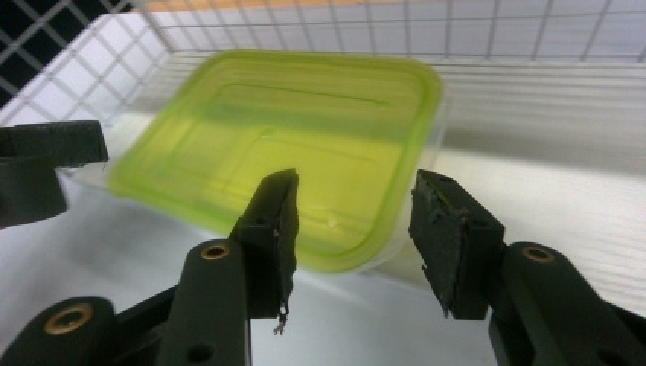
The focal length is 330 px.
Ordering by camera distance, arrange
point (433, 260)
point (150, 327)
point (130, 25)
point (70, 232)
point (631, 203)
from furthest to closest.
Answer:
point (130, 25) → point (70, 232) → point (631, 203) → point (433, 260) → point (150, 327)

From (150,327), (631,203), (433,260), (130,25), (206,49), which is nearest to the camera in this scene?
(150,327)

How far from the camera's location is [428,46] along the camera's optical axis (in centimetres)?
24.2

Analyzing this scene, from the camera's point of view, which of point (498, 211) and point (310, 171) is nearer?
point (498, 211)

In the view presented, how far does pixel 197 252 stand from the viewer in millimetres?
71

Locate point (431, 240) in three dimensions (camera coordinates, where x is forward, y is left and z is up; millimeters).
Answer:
(92, -30, -16)

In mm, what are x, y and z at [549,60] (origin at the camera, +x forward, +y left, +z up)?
(202, -140, 75)

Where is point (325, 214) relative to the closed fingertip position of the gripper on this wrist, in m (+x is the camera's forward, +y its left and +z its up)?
(0.074, 0.007, -0.011)

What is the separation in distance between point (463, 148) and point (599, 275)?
0.272 ft

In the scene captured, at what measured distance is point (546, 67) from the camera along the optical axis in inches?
7.84

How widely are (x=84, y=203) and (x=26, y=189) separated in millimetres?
171

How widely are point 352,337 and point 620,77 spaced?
0.202 meters

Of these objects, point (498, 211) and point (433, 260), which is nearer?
point (433, 260)

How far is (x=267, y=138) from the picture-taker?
0.229 metres

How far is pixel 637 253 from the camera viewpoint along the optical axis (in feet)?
0.445

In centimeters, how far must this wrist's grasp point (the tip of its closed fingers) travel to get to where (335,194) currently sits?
7.9

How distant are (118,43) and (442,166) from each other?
40.8cm

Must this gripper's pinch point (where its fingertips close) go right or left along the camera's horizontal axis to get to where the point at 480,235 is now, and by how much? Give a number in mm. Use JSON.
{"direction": "right", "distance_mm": 26}

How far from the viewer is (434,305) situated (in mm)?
158

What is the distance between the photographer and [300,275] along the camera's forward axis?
0.606 feet

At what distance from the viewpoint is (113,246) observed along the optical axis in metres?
0.232

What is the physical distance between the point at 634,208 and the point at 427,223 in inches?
4.64

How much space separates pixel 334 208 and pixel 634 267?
133 mm

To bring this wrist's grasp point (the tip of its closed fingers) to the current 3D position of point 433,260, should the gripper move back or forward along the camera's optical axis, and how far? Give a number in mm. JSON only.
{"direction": "back", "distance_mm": 21}

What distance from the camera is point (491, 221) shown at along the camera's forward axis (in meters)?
0.074

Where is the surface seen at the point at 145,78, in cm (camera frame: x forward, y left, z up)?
(32.3, 17.3, 10.2)

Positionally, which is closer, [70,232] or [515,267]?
[515,267]
